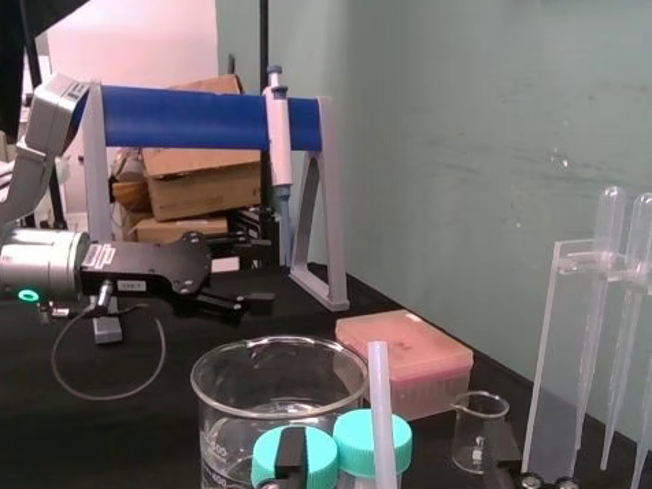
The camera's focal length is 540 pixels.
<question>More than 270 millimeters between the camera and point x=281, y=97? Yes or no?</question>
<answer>Yes.</answer>
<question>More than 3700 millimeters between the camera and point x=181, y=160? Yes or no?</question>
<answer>No.</answer>
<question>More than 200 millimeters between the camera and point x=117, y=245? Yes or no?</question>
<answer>Yes.</answer>
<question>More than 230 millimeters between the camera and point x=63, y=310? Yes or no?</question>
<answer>Yes.</answer>
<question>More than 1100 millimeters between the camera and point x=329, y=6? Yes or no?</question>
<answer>Yes.</answer>
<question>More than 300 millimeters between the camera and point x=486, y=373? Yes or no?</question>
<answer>Yes.</answer>
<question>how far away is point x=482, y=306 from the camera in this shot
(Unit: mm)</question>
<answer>985 millimeters.</answer>
